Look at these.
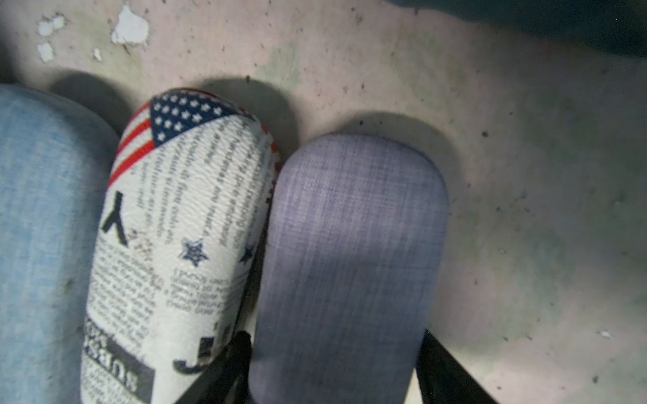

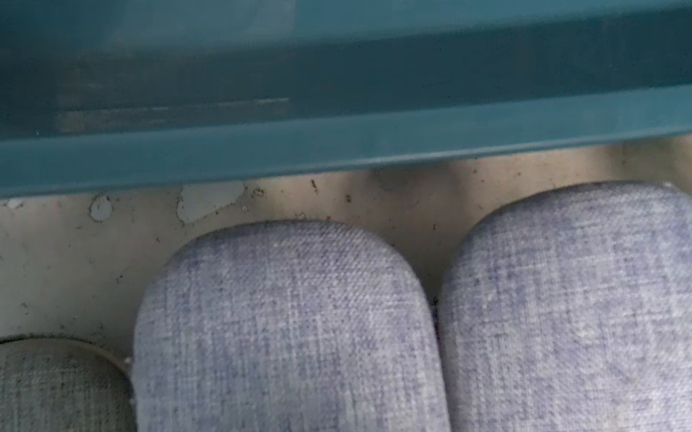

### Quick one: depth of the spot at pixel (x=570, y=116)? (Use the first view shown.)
It's about 8.6 cm away.

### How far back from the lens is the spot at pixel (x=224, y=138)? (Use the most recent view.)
Roughly 8.1 cm from the viewpoint.

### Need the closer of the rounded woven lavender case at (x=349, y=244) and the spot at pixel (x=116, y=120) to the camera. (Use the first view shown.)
That would be the rounded woven lavender case at (x=349, y=244).

